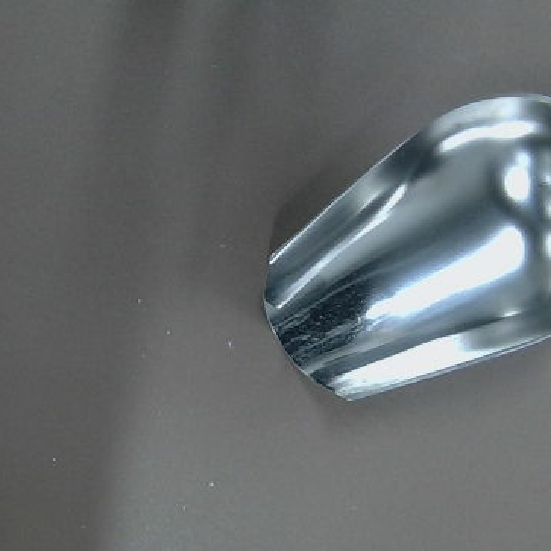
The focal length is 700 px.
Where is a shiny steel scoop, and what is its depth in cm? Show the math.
Position in the image: (486, 234)
Endpoints: (463, 106), (541, 339)
Size in pixels = sqrt((541 - 463)^2 + (339 - 106)^2) = 246 px
True size: about 9.8 cm
Distance from the camera = focal length * true size / size in pixels = 700 * 9.8 / 246 = 27.9 cm
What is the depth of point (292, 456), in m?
0.312
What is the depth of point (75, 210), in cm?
30.5
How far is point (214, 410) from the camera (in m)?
0.311
